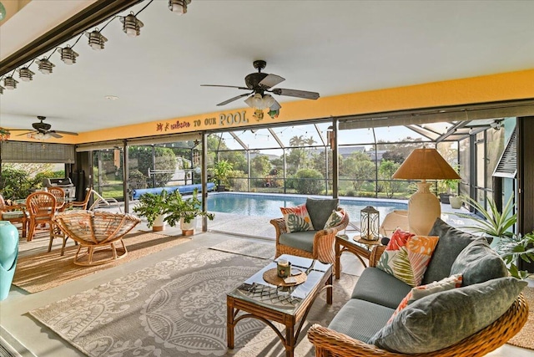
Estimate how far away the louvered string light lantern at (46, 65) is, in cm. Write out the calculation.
Endpoints: (37, 65), (54, 65)
Physical span ≈ 13.9 cm
Span in the image = 54 - 37 = 17 px
Focal length ≈ 250 px
Depth = focal length × physical span / span in the image = 250 × 13.9 / 17 = 204.4 cm
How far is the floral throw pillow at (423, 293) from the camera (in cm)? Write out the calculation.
Endpoints: (388, 319), (462, 282)
Physical span ≈ 38.5 cm
Span in the image = √((462 - 388)² + (319 - 282)²) = 83 px
Depth = focal length × physical span / span in the image = 250 × 38.5 / 83 = 116.0 cm
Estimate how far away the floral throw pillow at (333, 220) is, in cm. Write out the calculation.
Endpoints: (323, 229), (343, 210)
Physical span ≈ 35.1 cm
Span in the image = √((343 - 323)² + (229 - 210)²) = 28 px
Depth = focal length × physical span / span in the image = 250 × 35.1 / 28 = 313.4 cm
